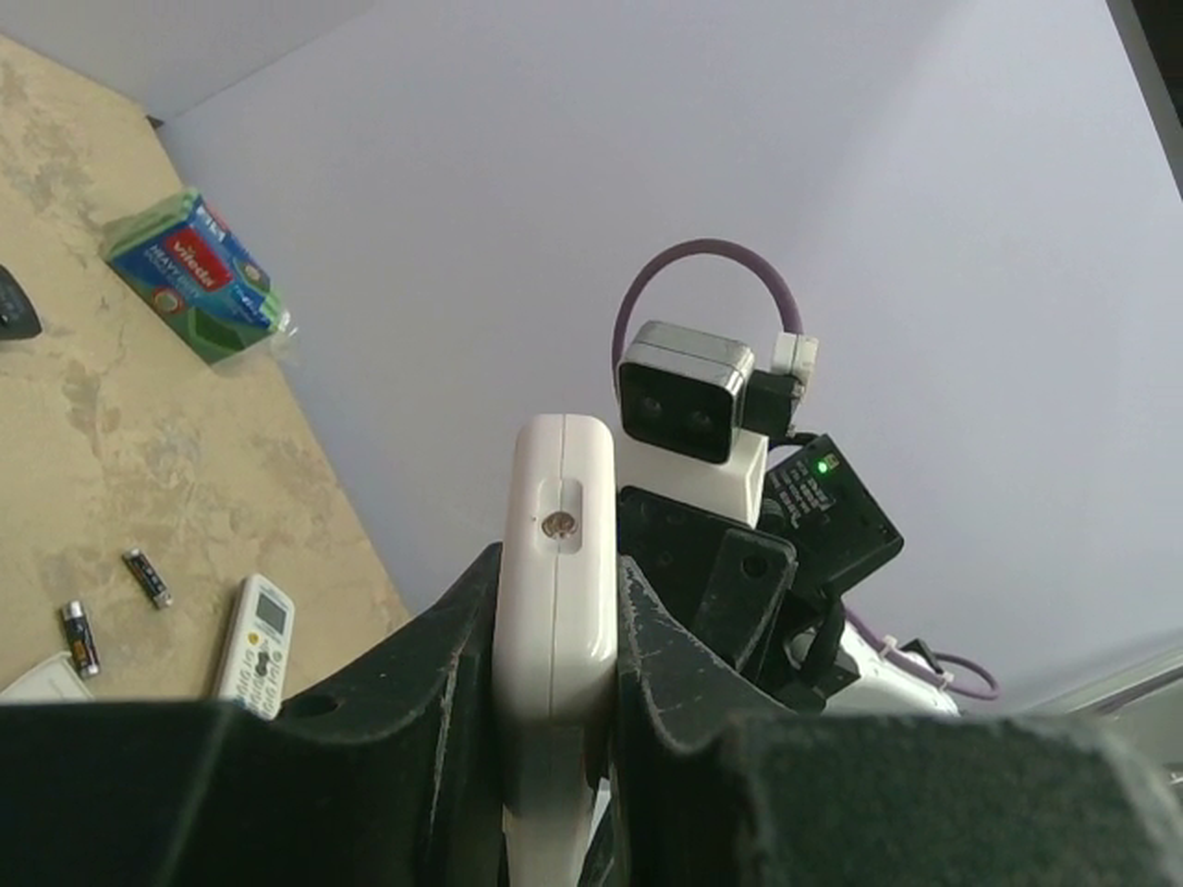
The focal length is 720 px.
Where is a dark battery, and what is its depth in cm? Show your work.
Pixel: (80, 638)
Opposite edges: (69, 602), (91, 677)
Size in the image = √((91 − 69)² + (677 − 602)²) = 78 px
Physical size ≈ 4.3 cm
Depth = focal length × physical size ÷ size in the image = 720 × 4.3 ÷ 78 = 39.7 cm
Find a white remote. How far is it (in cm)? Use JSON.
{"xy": [252, 666], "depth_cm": 48.4}
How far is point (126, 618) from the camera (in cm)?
43.2
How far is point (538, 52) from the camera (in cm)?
75.8
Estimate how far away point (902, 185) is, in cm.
75.3
